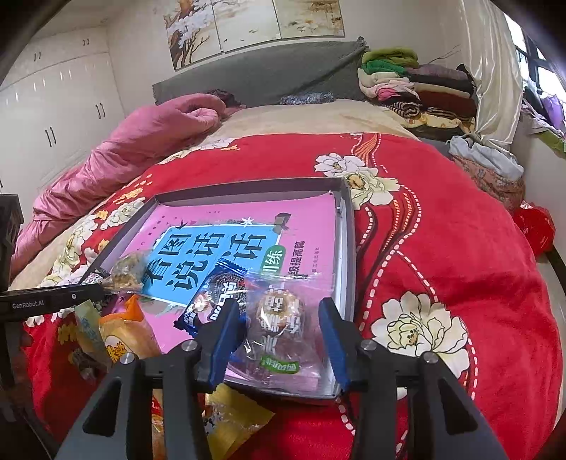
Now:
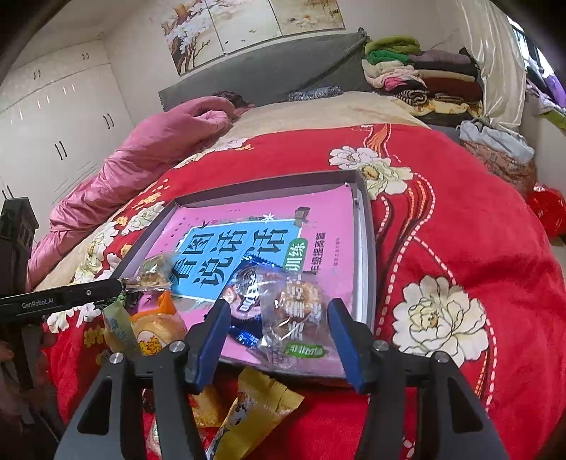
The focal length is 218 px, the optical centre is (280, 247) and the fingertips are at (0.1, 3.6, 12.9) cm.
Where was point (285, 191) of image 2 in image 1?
[267, 195]
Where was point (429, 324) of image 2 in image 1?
[408, 342]
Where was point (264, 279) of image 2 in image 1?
[237, 288]
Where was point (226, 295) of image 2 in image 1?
[197, 301]
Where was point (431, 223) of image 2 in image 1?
[416, 238]
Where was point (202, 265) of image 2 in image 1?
[176, 267]
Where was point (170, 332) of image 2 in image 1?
[136, 340]
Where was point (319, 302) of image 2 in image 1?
[297, 314]
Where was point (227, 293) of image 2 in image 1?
[198, 300]
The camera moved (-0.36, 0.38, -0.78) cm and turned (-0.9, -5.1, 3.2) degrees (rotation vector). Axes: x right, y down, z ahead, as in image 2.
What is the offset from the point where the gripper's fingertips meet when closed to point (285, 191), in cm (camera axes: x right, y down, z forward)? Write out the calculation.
Same point in image 1: (267, 195)
Lens distortion: small
Without the rotation = (267, 195) rotated by (0.9, 5.1, -3.2) degrees = (283, 192)
Disparity in x = 283 − 285 = -2 px, too small to triangulate
Estimated depth ≈ 28.1 cm
Right of the camera ≈ 0.6 cm
Down from the camera ≈ -7.4 cm
Offset = (right, down, depth) − fingertips = (0.6, -7.4, 28.1) − (0.1, 3.6, 12.9) = (0.5, -11.0, 15.2) cm
Between the fingers? no
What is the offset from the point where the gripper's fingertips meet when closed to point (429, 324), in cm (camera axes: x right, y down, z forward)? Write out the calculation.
Same point in image 1: (408, 342)
Lens distortion: too large to triangulate
Estimated depth ≈ 12.9 cm
Right of the camera ≈ 11.3 cm
Down from the camera ≈ 5.8 cm
Offset = (right, down, depth) − fingertips = (11.3, 5.8, 12.9) − (0.1, 3.6, 12.9) = (11.2, 2.2, 0.0) cm
Between the fingers? no
